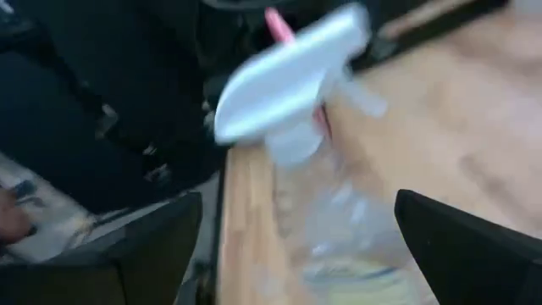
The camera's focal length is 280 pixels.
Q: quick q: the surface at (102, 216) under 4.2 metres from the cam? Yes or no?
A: Yes.
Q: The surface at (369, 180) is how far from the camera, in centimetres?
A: 40.8 centimetres.
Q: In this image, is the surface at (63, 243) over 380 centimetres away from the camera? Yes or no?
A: No.
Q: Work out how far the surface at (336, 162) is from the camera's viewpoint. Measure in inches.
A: 18.3 inches.
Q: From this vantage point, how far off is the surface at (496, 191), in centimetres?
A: 31.5 centimetres.
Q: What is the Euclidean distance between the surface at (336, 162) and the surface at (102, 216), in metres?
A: 1.885 metres.
